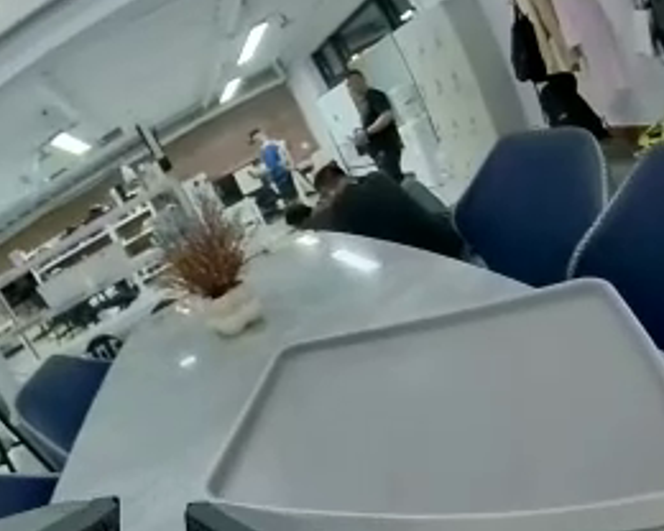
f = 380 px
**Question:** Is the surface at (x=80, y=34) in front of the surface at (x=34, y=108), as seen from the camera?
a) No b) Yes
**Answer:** b)

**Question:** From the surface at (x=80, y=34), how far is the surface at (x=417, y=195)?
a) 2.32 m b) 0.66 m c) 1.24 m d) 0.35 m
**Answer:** a)

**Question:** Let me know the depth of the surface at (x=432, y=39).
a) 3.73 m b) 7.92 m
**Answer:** a)

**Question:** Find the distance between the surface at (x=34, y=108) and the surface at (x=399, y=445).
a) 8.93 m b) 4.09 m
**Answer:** b)

